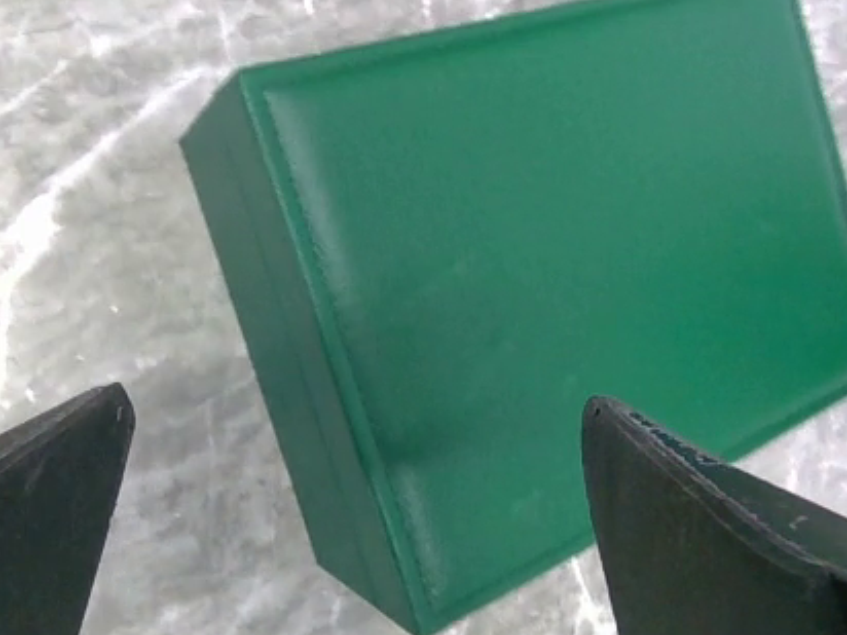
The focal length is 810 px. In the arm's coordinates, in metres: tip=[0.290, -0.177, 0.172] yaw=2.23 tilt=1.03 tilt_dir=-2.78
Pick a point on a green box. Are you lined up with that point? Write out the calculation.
Green box: at (490, 225)
Spot straight below the gripper: (180, 393)
Error right in the picture ≈ 0.073 m
Error up in the picture ≈ 0.052 m
Picture right, in the arm's axes = (cos(yaw), sin(yaw)) = (cos(2.23), sin(2.23)) = (-0.612, 0.790)
Picture up, in the arm's axes = (-sin(yaw), cos(yaw)) = (-0.790, -0.612)
Move = error right × picture right + error up × picture up = 0.073 × (-0.612, 0.790) + 0.052 × (-0.790, -0.612) = (-0.086, 0.026) m
Target = tip + move = (0.290, -0.177) + (-0.086, 0.026) = (0.204, -0.151) m
Distance to move = √((-0.086)² + 0.026²) = 0.090 m
Lined up (within 0.02 m)? 0.090 ≥ 0.02, so no
